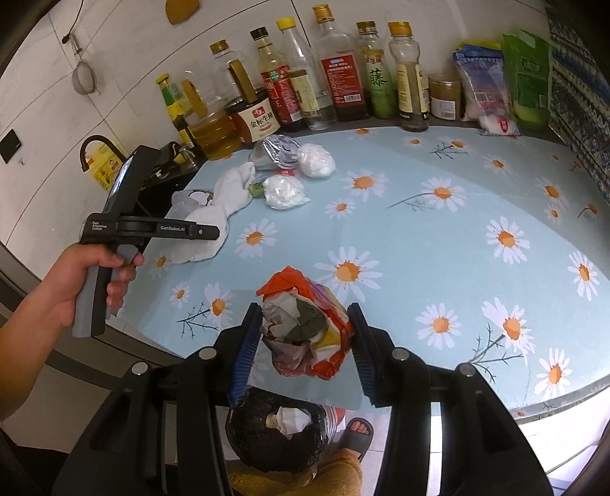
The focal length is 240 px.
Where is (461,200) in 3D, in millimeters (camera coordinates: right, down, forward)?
(190, -62, 228)

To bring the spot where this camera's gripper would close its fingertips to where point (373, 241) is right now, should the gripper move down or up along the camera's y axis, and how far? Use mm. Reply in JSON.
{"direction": "up", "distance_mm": 48}

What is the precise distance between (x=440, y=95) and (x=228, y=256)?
0.45 metres

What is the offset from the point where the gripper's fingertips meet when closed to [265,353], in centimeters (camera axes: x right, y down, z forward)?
(-3.5, 5.7, 7.4)

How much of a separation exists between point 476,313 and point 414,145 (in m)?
0.27

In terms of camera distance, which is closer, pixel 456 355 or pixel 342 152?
pixel 456 355

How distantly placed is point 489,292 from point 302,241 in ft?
0.68

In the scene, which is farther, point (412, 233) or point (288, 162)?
point (288, 162)

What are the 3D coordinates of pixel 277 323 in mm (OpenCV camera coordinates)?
(-11, 32, 102)

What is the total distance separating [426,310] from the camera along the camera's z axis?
17.9 cm

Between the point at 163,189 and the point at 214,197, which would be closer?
the point at 214,197

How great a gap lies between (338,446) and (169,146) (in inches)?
49.03

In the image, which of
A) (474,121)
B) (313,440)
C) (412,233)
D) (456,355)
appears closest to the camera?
(456,355)

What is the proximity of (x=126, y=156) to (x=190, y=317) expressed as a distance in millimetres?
841

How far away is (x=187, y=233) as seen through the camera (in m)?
0.23

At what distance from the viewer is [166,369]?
0.228ft

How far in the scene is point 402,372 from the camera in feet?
0.21

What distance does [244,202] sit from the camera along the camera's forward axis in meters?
0.33

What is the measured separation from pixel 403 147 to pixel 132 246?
0.39m

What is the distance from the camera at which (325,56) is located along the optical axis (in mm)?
314

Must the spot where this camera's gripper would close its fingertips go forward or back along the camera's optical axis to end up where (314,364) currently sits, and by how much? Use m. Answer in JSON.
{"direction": "back", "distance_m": 0.033}

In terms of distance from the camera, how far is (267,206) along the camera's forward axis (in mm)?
330

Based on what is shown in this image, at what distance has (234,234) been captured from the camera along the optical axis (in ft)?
1.04

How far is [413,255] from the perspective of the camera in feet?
0.70

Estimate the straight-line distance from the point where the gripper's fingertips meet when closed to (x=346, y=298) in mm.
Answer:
92

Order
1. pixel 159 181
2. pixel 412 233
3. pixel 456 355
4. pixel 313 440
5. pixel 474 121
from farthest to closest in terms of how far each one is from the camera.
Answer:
pixel 159 181, pixel 313 440, pixel 474 121, pixel 412 233, pixel 456 355

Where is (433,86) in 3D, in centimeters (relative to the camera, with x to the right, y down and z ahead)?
(23.8, -30.3, 29.4)
